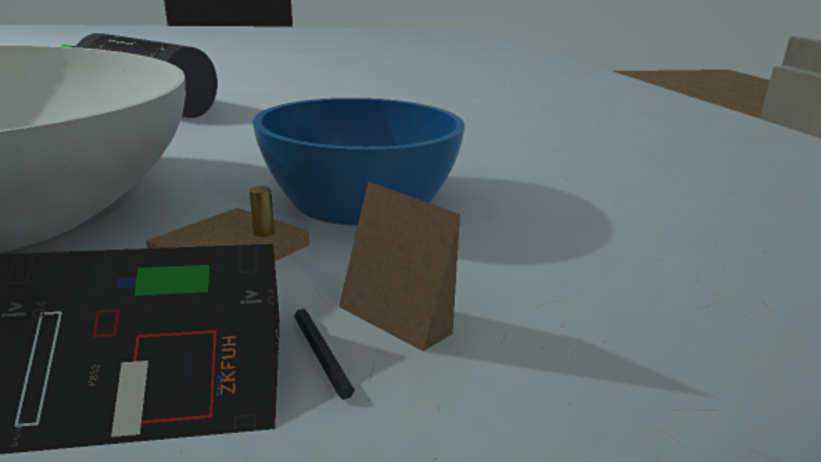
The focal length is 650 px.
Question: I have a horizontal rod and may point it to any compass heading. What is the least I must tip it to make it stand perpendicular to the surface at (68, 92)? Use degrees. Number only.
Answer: 29

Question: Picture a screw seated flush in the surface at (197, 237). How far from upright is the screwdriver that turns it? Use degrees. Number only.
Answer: 0

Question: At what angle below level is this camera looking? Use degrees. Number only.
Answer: 23

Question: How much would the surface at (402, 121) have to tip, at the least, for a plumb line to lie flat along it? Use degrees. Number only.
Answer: 13

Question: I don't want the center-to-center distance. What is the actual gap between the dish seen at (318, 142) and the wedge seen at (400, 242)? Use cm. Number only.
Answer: 6

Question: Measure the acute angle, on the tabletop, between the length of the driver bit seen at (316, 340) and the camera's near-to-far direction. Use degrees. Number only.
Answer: 24

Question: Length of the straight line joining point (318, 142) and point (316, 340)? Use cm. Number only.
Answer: 22

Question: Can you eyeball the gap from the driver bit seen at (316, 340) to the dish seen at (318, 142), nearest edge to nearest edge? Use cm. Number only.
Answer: 10

